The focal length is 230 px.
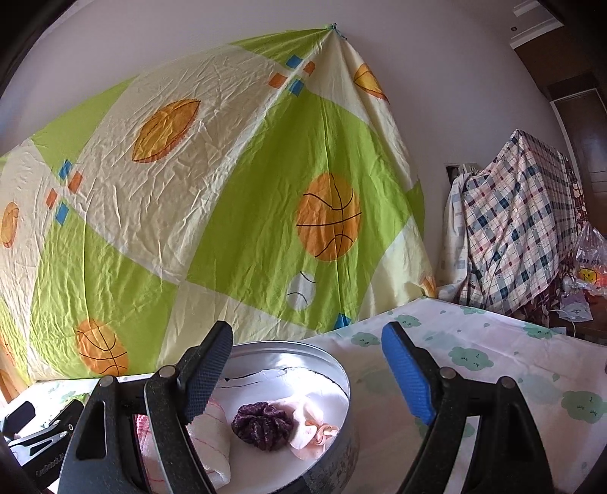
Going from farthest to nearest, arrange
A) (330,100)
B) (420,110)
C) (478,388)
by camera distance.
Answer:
(420,110) → (330,100) → (478,388)

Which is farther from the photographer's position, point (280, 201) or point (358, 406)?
point (280, 201)

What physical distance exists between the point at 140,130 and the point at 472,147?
0.926m

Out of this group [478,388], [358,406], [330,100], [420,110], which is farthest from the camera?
[420,110]

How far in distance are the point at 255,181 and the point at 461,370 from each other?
0.437m

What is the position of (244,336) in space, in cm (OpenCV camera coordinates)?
(-12.1, 14.5, 42.8)

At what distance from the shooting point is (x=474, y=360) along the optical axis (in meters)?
0.225

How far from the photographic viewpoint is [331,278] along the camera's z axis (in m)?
0.450

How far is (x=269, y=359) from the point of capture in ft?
1.051

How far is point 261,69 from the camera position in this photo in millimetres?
373

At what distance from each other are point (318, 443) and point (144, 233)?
406 millimetres

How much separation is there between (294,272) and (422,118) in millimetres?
542

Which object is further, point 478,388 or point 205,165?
point 205,165

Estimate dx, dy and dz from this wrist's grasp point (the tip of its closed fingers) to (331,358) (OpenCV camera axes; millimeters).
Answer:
(26, 67, 106)

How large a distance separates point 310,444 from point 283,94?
1.837 ft

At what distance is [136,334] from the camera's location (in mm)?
352

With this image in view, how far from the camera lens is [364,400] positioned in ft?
0.772

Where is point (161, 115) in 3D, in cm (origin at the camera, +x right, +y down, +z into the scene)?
(-28.6, -28.8, 32.6)

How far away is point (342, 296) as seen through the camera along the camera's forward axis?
46.0cm

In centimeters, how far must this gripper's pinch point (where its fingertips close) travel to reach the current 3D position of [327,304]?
32.9

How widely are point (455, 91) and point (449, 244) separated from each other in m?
0.600

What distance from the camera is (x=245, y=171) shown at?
0.382m

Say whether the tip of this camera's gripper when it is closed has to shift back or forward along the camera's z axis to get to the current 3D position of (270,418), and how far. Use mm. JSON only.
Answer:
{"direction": "forward", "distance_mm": 64}

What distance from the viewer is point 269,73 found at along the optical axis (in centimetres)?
37.9

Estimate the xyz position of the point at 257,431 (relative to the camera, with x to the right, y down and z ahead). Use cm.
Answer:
(-4.7, 16.1, 17.6)

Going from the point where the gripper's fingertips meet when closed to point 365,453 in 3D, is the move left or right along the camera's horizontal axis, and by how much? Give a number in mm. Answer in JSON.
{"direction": "right", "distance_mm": 53}

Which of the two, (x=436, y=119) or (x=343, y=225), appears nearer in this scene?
(x=343, y=225)
